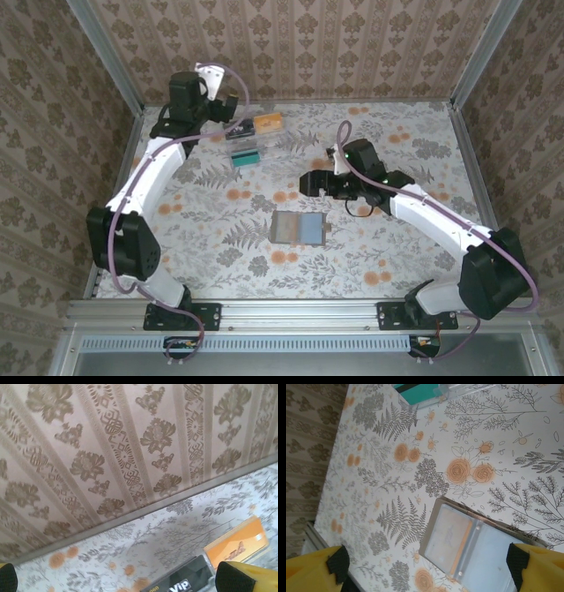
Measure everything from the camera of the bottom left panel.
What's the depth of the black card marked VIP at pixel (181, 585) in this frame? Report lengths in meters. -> around 0.264 m
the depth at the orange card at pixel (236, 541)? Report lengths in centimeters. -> around 26.9 cm
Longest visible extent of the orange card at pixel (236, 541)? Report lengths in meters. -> around 0.086 m
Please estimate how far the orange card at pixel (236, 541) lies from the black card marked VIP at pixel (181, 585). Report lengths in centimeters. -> around 9.3 cm
